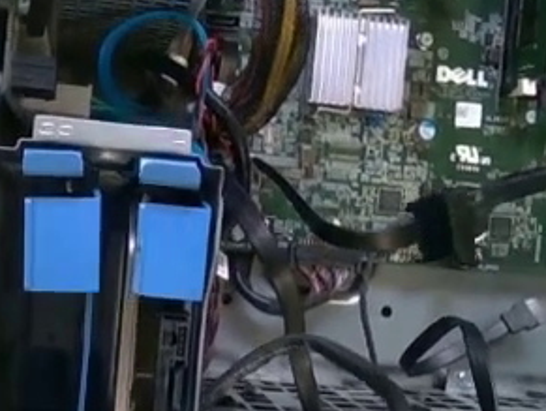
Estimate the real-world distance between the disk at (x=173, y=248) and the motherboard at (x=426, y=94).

I get 20.6 cm.

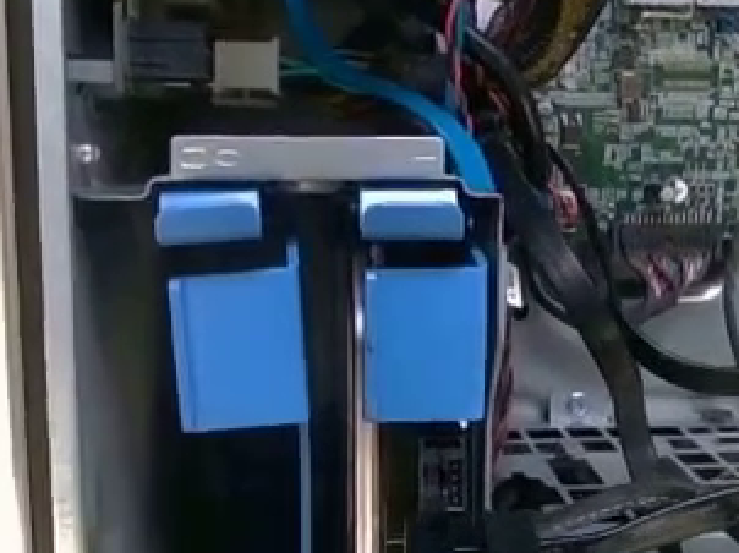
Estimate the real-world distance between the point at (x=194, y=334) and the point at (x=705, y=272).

I get 20.6 cm.

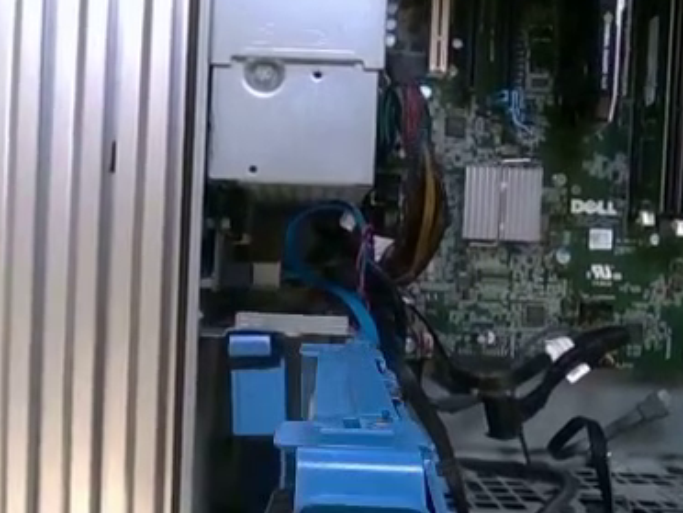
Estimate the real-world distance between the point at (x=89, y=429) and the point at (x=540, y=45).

I get 35.0 cm.

